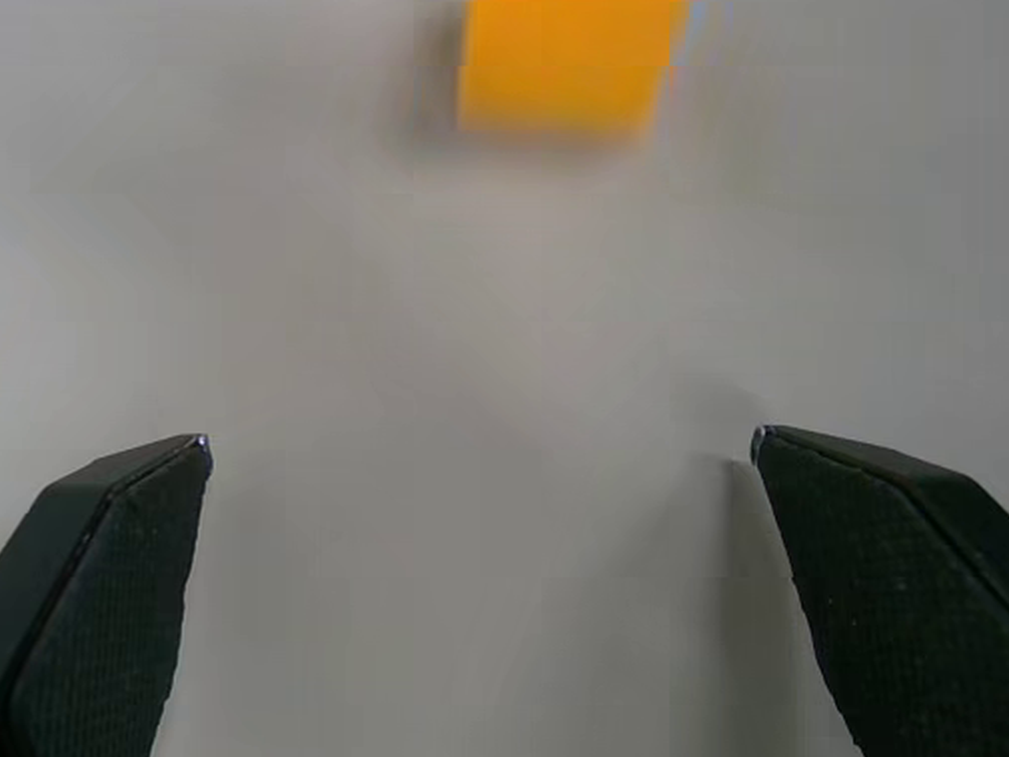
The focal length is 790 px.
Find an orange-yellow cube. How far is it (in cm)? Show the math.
Position in the image: (576, 18)
Edges: (466, 29), (678, 35)
Size in the image = sqrt((678 - 466)**2 + (35 - 29)**2) = 212 px
Actual size ~ 2.7 cm
Distance from the camera = focal length * actual size / size in the image = 790 * 2.7 / 212 = 10.1 cm
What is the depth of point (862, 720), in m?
0.08
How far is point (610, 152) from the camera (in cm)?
11.6
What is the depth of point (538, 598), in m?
0.10
